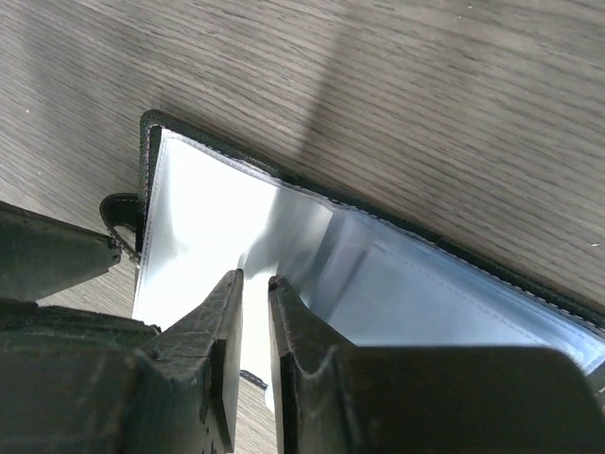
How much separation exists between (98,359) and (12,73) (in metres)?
0.185

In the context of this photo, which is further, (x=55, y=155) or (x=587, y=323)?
(x=55, y=155)

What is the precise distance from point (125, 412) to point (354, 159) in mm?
99

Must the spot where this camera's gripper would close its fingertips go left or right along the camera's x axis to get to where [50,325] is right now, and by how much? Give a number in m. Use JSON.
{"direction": "left", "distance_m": 0.045}

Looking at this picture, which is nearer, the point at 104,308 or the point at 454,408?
the point at 454,408

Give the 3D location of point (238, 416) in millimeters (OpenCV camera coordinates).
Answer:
(-32, 96, 202)

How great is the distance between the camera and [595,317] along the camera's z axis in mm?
110

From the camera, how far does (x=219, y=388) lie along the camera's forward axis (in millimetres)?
72

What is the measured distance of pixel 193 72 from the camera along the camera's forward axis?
0.128 m

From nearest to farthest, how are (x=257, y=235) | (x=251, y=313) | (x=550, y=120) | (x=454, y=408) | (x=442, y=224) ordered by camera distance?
(x=454, y=408)
(x=550, y=120)
(x=442, y=224)
(x=257, y=235)
(x=251, y=313)

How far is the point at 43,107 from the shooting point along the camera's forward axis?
163 mm

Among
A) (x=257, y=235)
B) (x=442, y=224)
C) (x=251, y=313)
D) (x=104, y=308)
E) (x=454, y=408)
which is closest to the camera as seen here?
(x=454, y=408)

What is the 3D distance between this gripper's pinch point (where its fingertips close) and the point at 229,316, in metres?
0.049

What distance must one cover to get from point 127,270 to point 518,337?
160mm

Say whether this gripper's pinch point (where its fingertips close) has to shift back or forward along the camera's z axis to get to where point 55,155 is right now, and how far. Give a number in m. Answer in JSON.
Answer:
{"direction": "forward", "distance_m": 0.026}

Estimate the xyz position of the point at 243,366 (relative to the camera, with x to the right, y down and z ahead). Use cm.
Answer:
(-2.7, 6.3, 18.0)

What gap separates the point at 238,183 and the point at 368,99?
48mm

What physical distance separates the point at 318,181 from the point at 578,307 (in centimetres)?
7.6

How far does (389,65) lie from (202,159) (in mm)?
66

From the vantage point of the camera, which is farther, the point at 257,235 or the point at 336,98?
the point at 257,235

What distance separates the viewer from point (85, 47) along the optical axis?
0.141 m

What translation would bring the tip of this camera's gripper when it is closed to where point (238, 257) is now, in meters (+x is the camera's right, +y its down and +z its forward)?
(-0.005, -0.009, -0.002)

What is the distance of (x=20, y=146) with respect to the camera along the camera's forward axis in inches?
7.15

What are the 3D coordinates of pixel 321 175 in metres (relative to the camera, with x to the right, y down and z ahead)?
(0.006, -0.016, 0.126)

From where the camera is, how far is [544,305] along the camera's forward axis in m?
0.110

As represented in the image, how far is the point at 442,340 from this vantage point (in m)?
0.115

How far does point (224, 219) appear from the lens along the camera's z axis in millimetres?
141
